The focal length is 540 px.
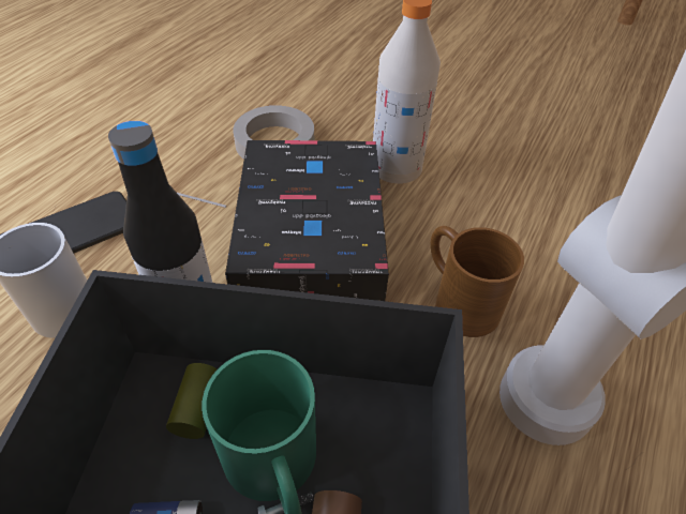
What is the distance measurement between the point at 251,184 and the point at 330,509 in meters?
0.350

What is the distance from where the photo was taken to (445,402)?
42.3 cm

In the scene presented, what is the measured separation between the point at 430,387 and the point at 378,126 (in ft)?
1.057

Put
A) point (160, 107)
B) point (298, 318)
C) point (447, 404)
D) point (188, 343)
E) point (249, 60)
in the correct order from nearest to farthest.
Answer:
1. point (447, 404)
2. point (298, 318)
3. point (188, 343)
4. point (160, 107)
5. point (249, 60)

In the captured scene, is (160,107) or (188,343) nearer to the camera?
(188,343)

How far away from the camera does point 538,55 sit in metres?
0.938

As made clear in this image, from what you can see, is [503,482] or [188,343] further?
[188,343]

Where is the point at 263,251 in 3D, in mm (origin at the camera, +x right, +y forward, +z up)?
(-80, 539, 6)

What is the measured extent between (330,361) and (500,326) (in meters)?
0.187

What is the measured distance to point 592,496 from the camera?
1.471 ft

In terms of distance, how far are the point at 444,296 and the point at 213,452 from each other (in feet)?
0.848

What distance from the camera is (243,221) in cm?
56.6

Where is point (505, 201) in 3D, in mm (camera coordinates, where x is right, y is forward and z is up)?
(206, 686, 70)

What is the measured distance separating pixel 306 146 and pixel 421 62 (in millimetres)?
166

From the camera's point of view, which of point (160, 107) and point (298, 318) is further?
point (160, 107)

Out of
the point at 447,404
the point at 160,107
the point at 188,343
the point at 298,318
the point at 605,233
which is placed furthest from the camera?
the point at 160,107

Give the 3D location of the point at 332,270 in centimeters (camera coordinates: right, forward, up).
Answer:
(-1.0, 52.5, -1.3)

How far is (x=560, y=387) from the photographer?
43.8 centimetres

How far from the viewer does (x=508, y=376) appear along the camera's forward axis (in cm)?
48.5

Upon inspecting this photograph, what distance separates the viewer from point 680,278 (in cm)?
31.3

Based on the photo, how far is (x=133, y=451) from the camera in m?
0.461

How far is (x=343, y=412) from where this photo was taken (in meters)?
0.489

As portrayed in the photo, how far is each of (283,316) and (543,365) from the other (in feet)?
0.719
